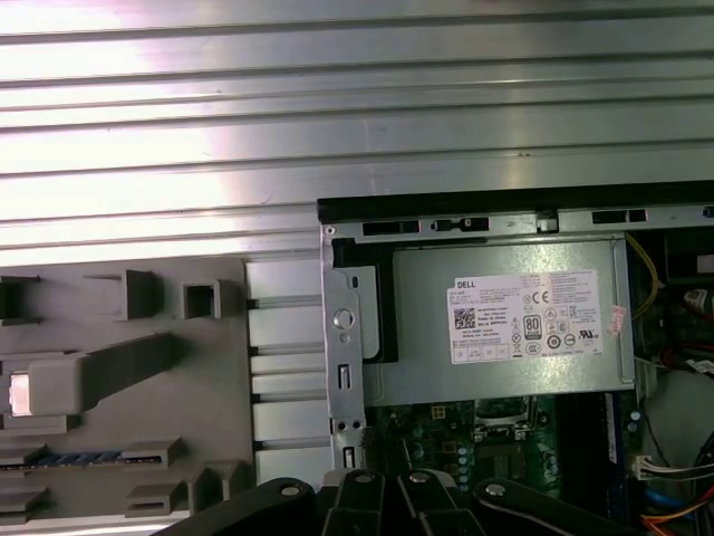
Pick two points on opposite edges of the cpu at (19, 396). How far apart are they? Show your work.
Physical size ≈ 3.4 cm
Edge pixels: (18, 373), (21, 416)
Apparent size = sqrt((21 - 18)^2 + (416 - 373)^2) = 43 px
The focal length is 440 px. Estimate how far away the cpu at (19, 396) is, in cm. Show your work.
Depth = focal length * physical size / apparent size = 440 * 3.4 / 43 = 34.8 cm
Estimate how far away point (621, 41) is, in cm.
38.9
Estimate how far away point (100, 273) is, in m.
0.334
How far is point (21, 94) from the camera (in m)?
0.380
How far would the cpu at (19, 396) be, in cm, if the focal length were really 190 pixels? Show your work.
Depth = focal length * physical size / apparent size = 190 * 3.4 / 43 = 15.0 cm
